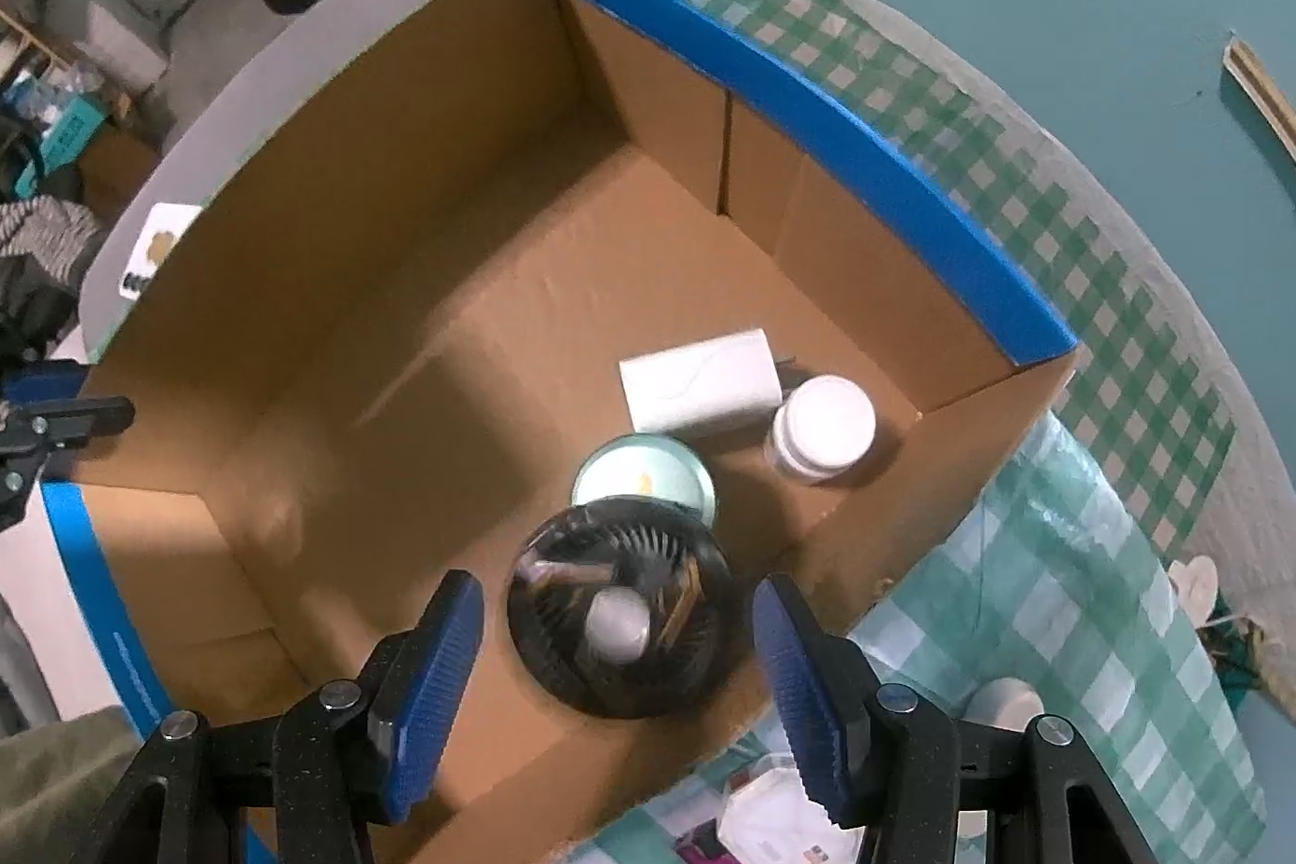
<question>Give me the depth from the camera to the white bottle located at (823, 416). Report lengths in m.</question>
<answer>0.167 metres.</answer>
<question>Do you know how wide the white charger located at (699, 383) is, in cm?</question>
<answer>Close to 2.8 centimetres.</answer>
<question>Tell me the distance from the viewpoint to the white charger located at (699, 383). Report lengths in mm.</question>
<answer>Close to 183 millimetres.</answer>
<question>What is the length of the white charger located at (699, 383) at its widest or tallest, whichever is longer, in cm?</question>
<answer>Looks like 5.0 centimetres.</answer>
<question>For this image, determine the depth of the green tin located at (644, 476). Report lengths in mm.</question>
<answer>Maybe 166 millimetres.</answer>
